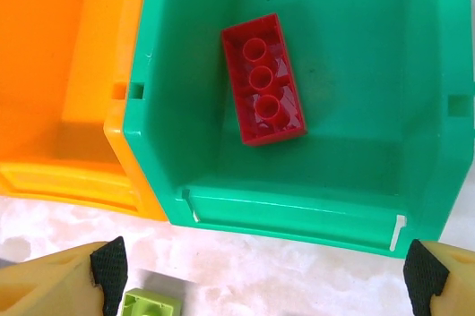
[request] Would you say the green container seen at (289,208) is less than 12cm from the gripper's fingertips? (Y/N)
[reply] Y
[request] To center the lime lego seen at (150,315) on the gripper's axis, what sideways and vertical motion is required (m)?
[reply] It's 0.062m to the left and 0.105m down.
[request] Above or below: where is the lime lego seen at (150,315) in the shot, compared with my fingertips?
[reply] The lime lego seen at (150,315) appears below the fingertips in the shot.
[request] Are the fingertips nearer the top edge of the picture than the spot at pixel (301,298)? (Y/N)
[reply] Y.
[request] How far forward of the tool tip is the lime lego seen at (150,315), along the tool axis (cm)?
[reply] Approx. 5.9cm.
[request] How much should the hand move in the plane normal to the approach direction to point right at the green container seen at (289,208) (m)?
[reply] Move 0.011m to the right and 0.025m down.
